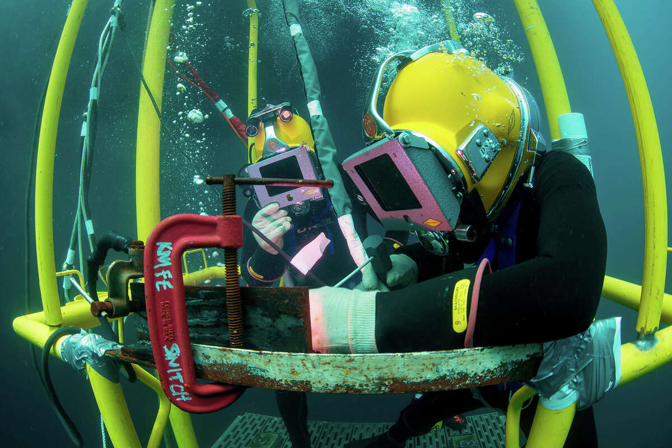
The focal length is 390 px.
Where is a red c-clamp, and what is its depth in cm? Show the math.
Pixel: (175, 306)
Endpoints: (182, 408), (183, 214)
Apparent span = √((183 - 182)² + (408 - 214)²) = 194 px
Real span ≈ 29.7 cm
Depth = focal length · real span / apparent span = 390 · 29.7 / 194 = 59.7 cm
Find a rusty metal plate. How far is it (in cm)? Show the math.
Pixel: (359, 367)
Endpoints: (110, 354), (537, 367)
Apparent span = √((537 - 110)² + (367 - 354)²) = 427 px
Real span ≈ 69.2 cm
Depth = focal length · real span / apparent span = 390 · 69.2 / 427 = 63.2 cm
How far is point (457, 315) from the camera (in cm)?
61.9
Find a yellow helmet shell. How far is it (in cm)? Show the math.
Pixel: (457, 113)
Endpoints: (409, 63), (521, 173)
Apparent span = √((521 - 409)² + (173 - 63)²) = 157 px
Real span ≈ 33.5 cm
Depth = focal length · real span / apparent span = 390 · 33.5 / 157 = 83.2 cm
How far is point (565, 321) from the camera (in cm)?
58.8
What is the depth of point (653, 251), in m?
0.82
